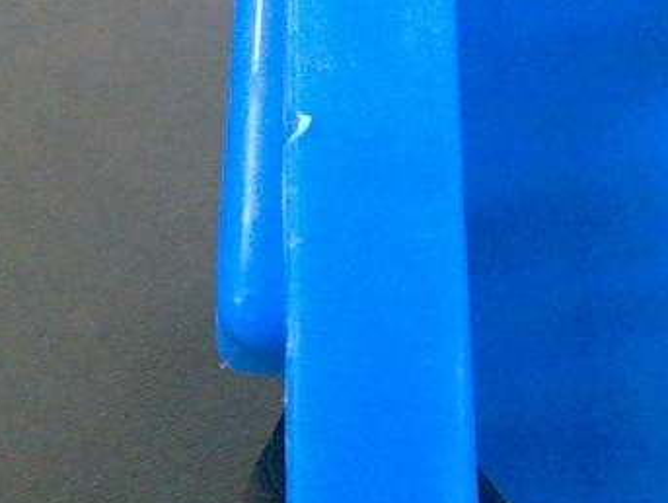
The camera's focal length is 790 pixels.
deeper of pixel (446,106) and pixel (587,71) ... pixel (587,71)
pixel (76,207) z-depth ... 14.8in
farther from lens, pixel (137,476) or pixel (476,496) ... pixel (137,476)
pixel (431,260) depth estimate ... 2.6in
